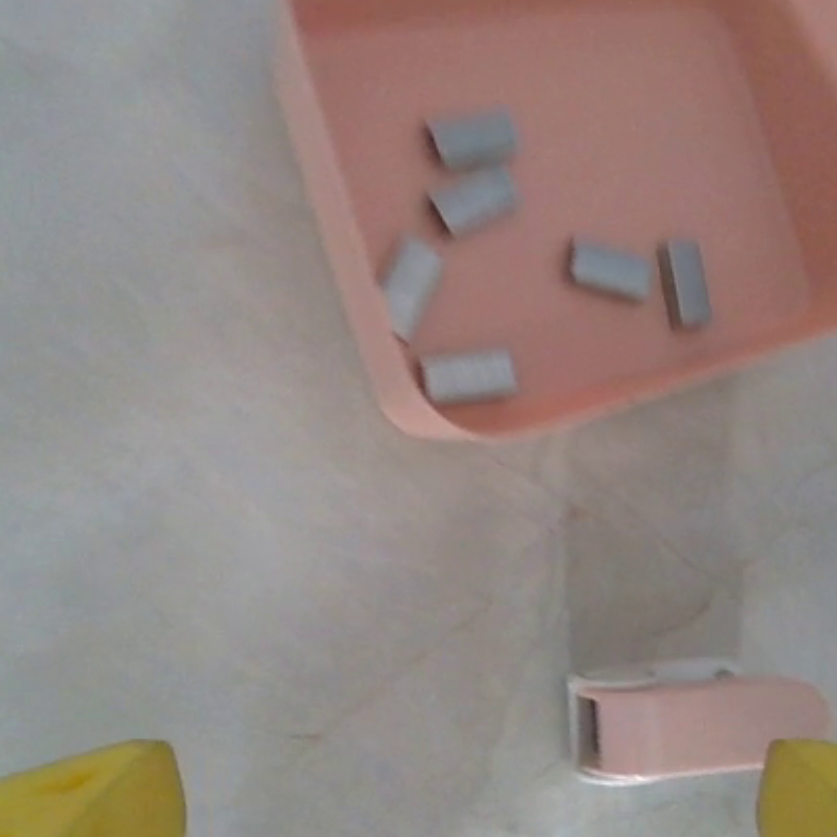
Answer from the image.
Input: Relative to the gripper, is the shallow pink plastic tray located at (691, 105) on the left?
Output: no
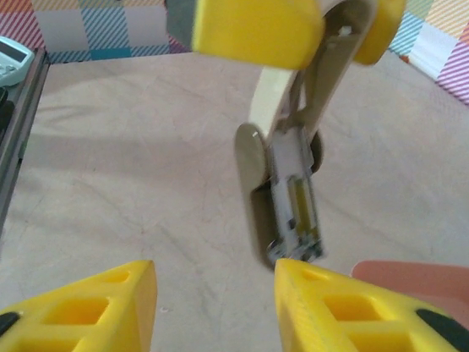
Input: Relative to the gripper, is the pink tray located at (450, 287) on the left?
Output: no
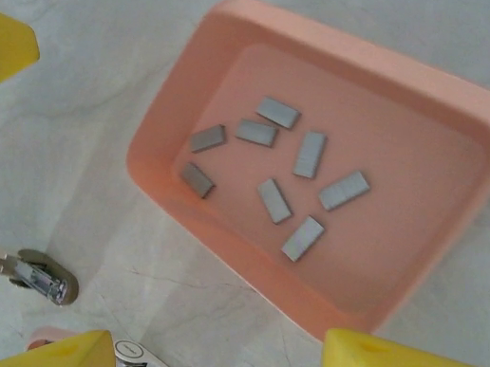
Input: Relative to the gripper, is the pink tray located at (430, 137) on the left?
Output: no
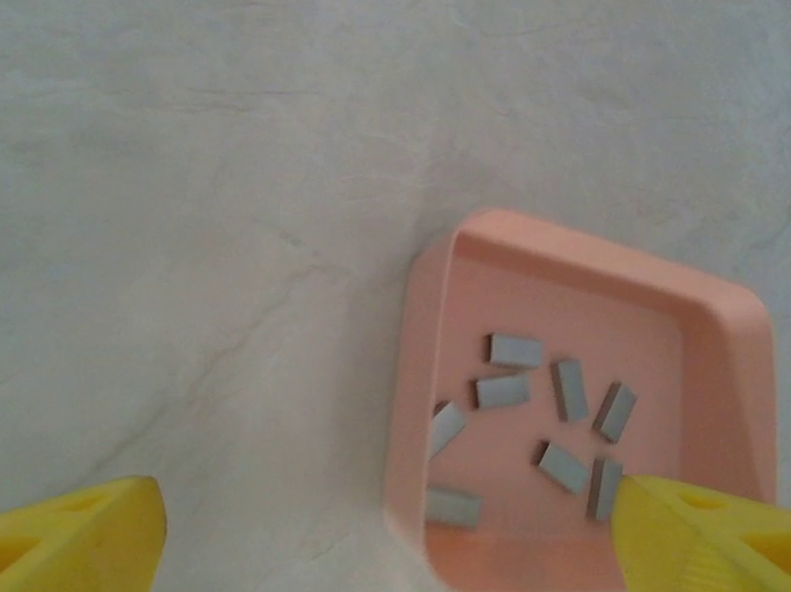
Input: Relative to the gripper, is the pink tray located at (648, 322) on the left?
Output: no
